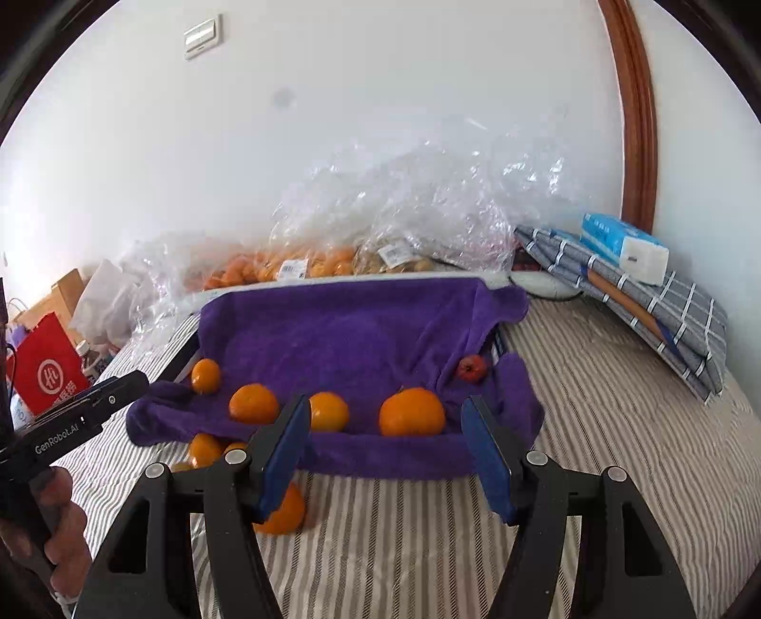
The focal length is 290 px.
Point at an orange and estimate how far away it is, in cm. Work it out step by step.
Pixel: (412, 412)
Edge pixels: (378, 412), (445, 411)
Apparent span = sqrt((445 - 378)^2 + (412 - 411)^2) = 67 px
Physical span ≈ 4.3 cm
Depth = focal length * physical span / apparent span = 290 * 4.3 / 67 = 18.6 cm
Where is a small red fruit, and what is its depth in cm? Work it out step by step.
Pixel: (472, 368)
Edge pixels: (468, 382), (478, 354)
Apparent span = sqrt((478 - 468)^2 + (382 - 354)^2) = 30 px
Physical span ≈ 2.3 cm
Depth = focal length * physical span / apparent span = 290 * 2.3 / 30 = 22.2 cm
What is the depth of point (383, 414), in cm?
18.3
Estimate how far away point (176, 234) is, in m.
0.347
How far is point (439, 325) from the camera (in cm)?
29.6
